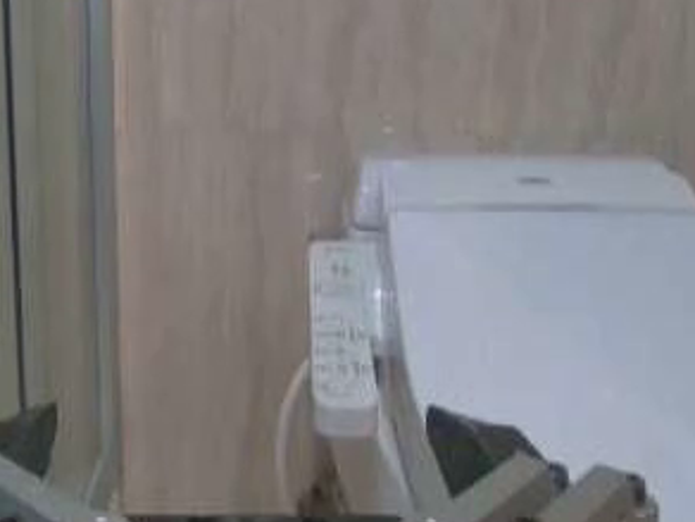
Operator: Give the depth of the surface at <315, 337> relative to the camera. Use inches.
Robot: Around 34.9 in
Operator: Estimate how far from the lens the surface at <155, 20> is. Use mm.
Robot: Around 1192 mm
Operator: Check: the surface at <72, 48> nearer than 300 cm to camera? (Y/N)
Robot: Y
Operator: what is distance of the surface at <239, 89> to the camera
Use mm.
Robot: Around 1227 mm
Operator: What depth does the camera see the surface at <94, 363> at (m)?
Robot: Around 1.204 m
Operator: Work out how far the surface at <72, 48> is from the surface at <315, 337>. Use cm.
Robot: Around 54.9 cm
